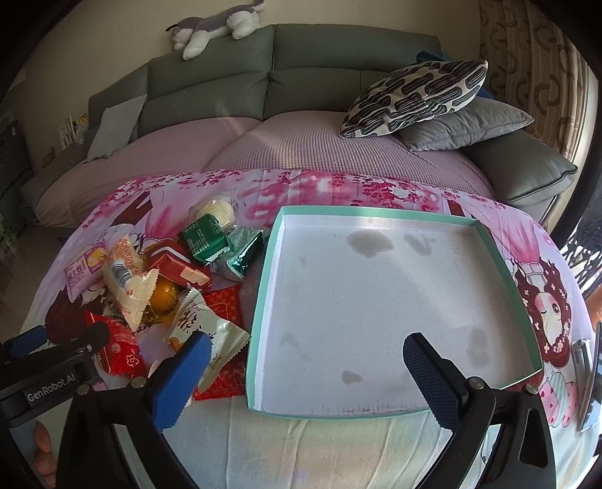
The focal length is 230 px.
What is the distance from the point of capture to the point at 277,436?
148 millimetres

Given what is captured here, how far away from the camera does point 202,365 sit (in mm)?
93

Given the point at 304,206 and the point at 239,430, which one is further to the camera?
the point at 304,206

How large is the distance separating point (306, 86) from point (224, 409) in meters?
1.04

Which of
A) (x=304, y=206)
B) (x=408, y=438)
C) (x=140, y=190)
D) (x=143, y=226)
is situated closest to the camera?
(x=408, y=438)

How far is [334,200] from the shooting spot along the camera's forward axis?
1.135ft

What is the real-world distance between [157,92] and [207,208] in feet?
4.04

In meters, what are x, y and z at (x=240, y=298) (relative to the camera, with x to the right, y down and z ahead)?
(-0.069, 0.034, 0.238)

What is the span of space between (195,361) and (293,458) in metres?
0.12

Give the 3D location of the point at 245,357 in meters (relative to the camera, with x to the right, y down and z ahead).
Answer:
(-0.052, 0.081, 0.187)

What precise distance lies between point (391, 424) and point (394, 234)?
0.23m

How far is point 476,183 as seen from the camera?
0.42m

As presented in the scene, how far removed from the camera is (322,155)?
1.531ft

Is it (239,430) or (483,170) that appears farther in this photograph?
(483,170)

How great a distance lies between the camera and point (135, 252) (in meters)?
0.21

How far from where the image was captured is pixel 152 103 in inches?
32.35

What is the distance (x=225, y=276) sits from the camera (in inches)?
9.90

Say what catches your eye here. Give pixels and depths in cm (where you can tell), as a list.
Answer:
- plush cat [214,26]
- teal-rimmed tray [260,296]: 20.5 cm
- grey sofa [271,82]: 77.6 cm
- black-and-white patterned pillow [418,98]: 37.4 cm
